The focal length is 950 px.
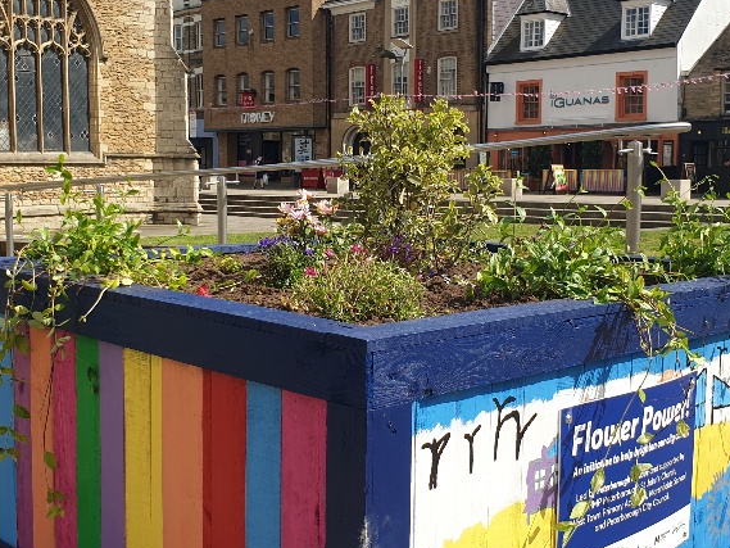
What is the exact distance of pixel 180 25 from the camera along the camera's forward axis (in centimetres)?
5468

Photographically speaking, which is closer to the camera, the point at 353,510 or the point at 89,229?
the point at 353,510

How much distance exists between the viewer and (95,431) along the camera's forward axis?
9.57 feet

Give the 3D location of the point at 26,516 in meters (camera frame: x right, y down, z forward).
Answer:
(-1.19, 0.85, 3.30)

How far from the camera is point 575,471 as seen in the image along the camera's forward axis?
278 cm

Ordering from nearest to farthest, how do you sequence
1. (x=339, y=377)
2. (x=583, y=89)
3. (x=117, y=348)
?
(x=339, y=377) → (x=117, y=348) → (x=583, y=89)

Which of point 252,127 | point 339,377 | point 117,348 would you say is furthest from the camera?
point 252,127

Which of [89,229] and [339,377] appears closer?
[339,377]

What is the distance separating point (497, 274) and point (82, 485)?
1528mm

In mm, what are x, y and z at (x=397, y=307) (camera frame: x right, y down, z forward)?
(98, 103, 2982)

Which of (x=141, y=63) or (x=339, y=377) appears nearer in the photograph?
(x=339, y=377)

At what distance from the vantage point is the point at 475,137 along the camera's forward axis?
39084mm

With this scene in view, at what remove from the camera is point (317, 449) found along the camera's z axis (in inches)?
88.9

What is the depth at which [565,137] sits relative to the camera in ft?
19.7

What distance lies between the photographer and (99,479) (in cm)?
293

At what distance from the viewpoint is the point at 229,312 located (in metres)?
2.44

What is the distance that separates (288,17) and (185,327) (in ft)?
147

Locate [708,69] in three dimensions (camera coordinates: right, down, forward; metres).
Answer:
(12.51, -7.46, 35.13)

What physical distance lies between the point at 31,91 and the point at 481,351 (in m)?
20.3

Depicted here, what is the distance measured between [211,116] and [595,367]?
48.1 metres

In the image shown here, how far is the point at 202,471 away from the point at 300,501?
1.26 feet

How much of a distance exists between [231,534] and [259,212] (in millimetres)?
23467

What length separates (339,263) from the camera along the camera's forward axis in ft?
10.7
